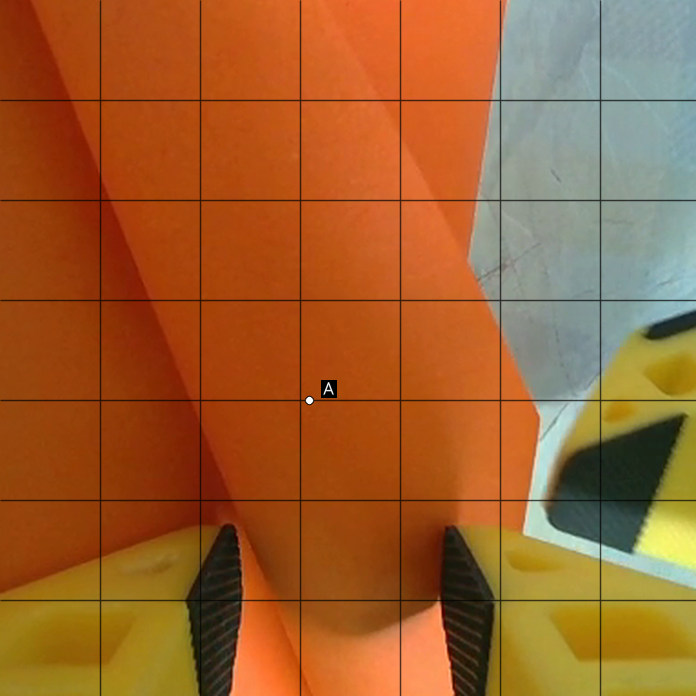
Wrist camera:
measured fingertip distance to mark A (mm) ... 26
